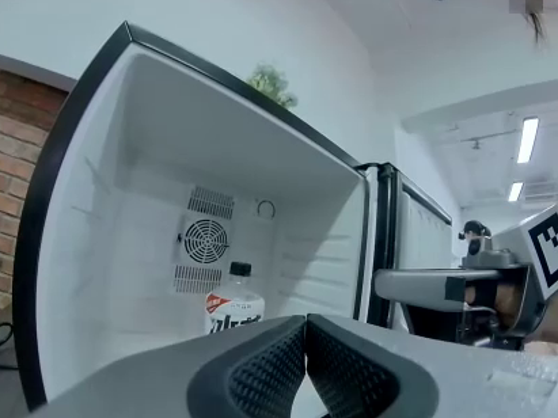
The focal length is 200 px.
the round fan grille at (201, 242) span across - 0.08 metres
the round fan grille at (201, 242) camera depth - 0.35 metres
